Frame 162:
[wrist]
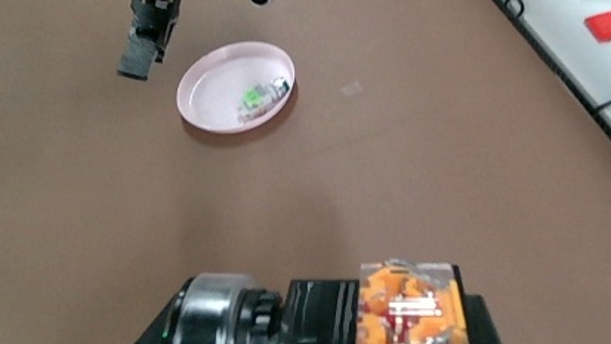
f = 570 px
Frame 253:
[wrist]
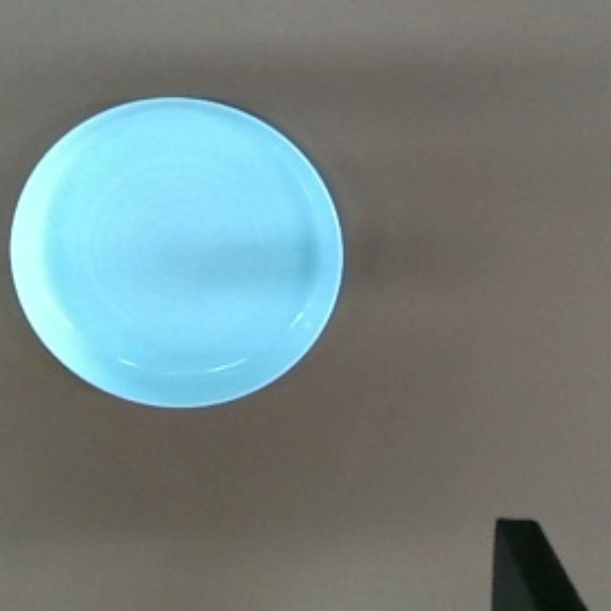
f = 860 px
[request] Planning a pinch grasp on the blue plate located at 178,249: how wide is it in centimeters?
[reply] 18.6 cm wide.
